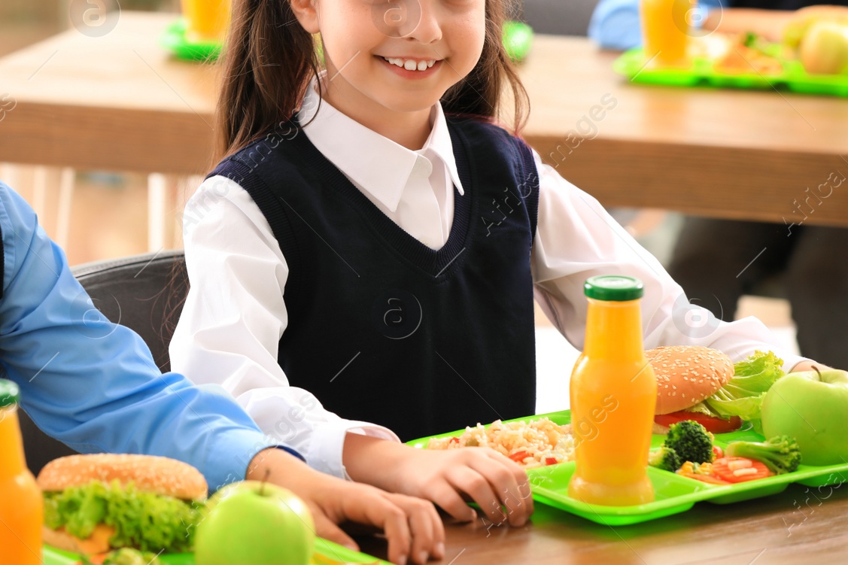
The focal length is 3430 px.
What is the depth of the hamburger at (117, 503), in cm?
196.9
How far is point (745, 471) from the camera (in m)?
2.084
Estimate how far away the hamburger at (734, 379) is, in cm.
216.8
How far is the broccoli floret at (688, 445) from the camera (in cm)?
210.2
